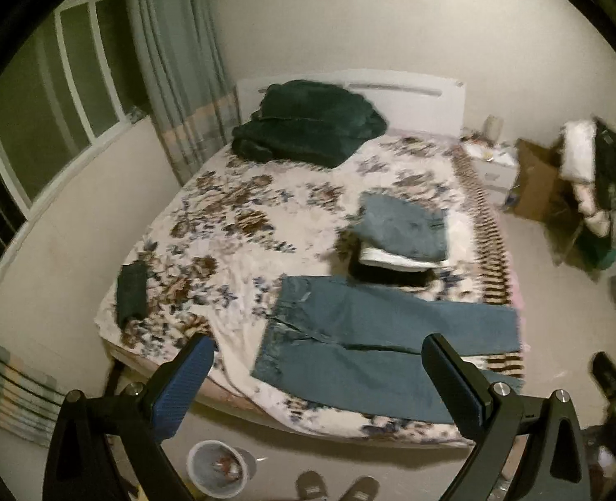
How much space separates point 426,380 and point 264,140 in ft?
4.695

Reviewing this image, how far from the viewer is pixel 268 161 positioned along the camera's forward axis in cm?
143.0

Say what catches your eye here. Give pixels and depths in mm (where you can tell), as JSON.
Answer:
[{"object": "bed", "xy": [248, 236], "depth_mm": 1015}, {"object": "small dark garment", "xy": [131, 289], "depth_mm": 866}, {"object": "bin", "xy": [217, 467]}]

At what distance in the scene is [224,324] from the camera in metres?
0.775

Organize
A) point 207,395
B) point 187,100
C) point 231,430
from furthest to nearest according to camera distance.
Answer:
point 187,100 > point 231,430 > point 207,395

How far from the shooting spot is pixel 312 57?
152.6cm

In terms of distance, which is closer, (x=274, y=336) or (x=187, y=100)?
(x=274, y=336)

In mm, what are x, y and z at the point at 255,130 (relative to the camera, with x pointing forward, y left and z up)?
(1403, 326, 733)

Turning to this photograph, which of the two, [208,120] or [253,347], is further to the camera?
[208,120]

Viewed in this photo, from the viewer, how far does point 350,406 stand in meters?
0.591

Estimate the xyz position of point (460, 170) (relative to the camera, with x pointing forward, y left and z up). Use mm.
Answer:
(1246, -895, 485)

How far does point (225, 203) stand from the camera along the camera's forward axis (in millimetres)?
1194

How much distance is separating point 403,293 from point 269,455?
904 millimetres

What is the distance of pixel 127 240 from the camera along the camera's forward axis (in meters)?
1.267

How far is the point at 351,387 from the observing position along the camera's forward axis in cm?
62.2

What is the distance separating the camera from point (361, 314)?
2.431 feet

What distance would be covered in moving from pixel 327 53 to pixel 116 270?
2067 millimetres

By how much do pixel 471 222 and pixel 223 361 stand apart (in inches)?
43.77
